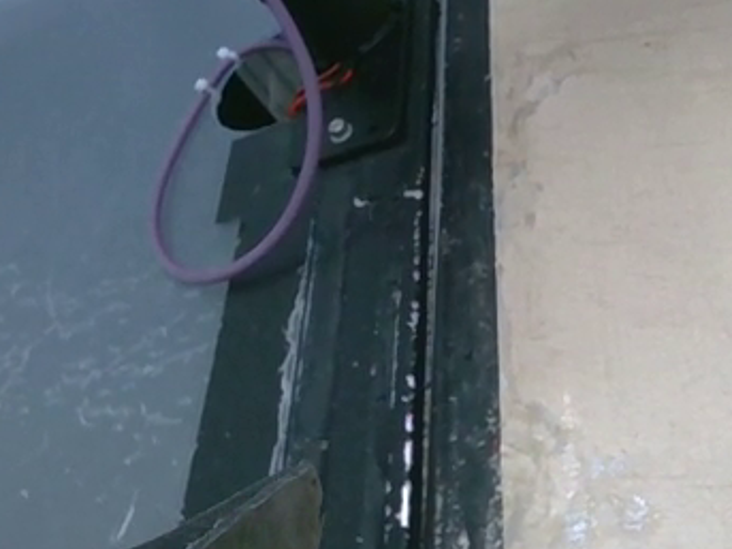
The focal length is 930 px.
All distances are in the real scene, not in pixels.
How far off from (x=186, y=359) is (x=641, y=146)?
0.25 meters

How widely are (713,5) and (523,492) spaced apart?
267 mm

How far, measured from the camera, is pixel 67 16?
32.28 inches

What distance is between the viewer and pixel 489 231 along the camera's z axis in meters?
0.45

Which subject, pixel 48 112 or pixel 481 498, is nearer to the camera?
pixel 481 498

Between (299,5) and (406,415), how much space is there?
24.0 cm

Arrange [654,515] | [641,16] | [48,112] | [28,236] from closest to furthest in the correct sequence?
1. [654,515]
2. [641,16]
3. [28,236]
4. [48,112]

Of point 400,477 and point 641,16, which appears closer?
point 400,477

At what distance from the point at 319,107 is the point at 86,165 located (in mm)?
209

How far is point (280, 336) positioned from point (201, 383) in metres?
0.04

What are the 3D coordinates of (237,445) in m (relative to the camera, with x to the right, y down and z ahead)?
(-0.054, 0.077, 0.441)

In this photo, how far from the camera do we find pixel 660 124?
0.42 m

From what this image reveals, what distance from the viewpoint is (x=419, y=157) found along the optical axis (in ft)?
1.62

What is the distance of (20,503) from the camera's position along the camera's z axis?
1.634 feet

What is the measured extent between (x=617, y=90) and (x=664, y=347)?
6.09 inches

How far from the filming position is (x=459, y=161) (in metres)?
0.48

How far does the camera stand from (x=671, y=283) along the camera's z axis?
0.37 meters

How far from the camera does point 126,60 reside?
2.368ft

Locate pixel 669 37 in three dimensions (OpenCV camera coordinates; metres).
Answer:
(0.154, -0.122, 0.453)

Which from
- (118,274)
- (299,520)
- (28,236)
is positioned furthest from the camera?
(28,236)

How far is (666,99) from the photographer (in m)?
0.43

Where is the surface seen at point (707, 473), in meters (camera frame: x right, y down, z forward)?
(0.122, 0.072, 0.317)
